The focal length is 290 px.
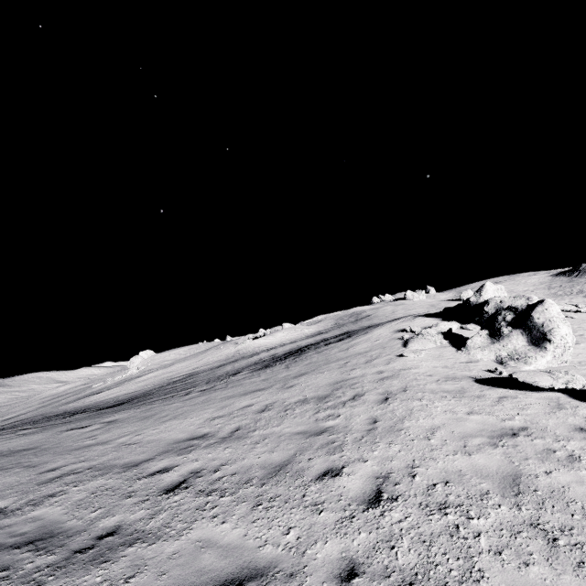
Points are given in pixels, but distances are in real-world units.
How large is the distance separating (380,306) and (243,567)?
66944 millimetres

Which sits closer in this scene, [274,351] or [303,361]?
[303,361]

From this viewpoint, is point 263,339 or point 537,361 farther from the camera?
point 263,339

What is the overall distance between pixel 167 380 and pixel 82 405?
27.9ft

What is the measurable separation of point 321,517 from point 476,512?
7.35 feet

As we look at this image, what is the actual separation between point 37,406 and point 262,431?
70964 millimetres

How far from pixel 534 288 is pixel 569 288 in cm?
1037

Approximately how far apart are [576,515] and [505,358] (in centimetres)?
885

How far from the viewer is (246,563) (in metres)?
3.93

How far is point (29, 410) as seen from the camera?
53625 millimetres

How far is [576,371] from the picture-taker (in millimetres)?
10336

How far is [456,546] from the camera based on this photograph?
12.2 ft

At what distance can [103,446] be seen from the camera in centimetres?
983

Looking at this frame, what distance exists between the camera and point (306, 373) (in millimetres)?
14164

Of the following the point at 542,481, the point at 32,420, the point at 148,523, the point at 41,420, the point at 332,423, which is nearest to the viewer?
the point at 542,481

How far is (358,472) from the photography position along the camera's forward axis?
5.47 m

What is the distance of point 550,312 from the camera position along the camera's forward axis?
37.4 feet

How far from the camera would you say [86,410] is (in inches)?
937

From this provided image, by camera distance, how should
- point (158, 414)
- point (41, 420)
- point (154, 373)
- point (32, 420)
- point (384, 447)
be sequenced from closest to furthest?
point (384, 447) < point (158, 414) < point (41, 420) < point (32, 420) < point (154, 373)

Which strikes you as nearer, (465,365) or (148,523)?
(148,523)

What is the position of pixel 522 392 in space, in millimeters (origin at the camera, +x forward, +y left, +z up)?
(8383, -6562, -2842)

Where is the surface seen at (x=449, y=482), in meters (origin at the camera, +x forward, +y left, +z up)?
(4.88, -2.60, -3.15)

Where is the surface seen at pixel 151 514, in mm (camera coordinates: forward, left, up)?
(5371, 2593, -4053)
